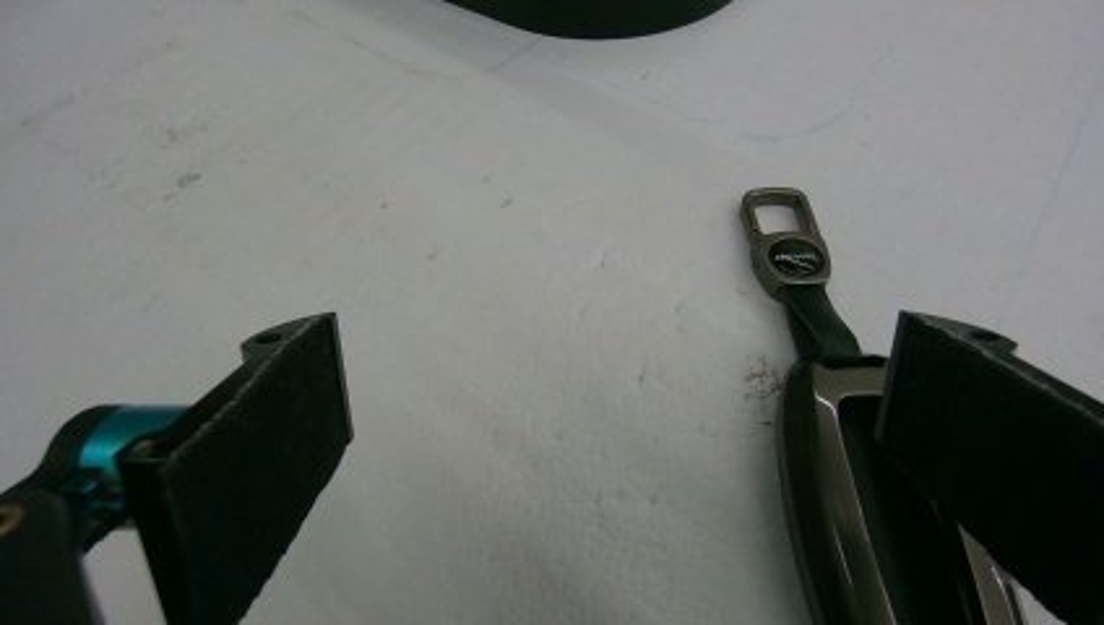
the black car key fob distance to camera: 11.5 centimeters
